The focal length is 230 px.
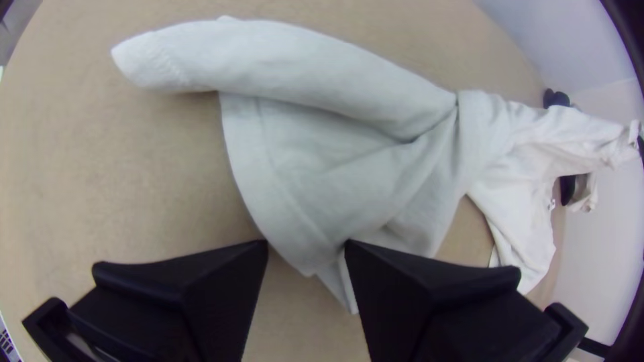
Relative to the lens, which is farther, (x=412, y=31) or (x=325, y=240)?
(x=412, y=31)

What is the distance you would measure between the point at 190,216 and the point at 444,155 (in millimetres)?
153

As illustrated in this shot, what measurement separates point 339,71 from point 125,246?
149 mm

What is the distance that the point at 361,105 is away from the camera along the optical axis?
0.338ft

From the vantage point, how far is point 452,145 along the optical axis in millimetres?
125

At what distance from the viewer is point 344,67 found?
93 millimetres

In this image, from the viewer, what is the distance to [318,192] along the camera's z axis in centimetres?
11.5

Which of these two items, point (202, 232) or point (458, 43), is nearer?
point (202, 232)

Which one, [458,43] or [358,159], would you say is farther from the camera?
[458,43]

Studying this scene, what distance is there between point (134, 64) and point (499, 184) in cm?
27.7

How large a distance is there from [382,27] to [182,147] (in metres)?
0.181

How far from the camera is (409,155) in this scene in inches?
4.81

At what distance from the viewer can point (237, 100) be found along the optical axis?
11.5cm

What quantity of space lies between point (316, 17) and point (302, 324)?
0.216m

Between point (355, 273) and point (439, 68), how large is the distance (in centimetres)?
19.9

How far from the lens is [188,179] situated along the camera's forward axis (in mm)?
115

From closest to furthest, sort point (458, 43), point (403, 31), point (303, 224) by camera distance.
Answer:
1. point (303, 224)
2. point (403, 31)
3. point (458, 43)

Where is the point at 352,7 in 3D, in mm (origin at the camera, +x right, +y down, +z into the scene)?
(39, -150, 150)

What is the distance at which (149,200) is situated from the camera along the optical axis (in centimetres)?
10.8

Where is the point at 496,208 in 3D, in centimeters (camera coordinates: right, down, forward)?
(18.4, 2.2, 16.7)

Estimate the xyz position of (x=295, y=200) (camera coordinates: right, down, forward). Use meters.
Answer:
(-0.005, 0.008, 0.113)

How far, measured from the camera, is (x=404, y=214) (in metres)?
0.124

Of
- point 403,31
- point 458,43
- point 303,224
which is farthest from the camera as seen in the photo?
point 458,43
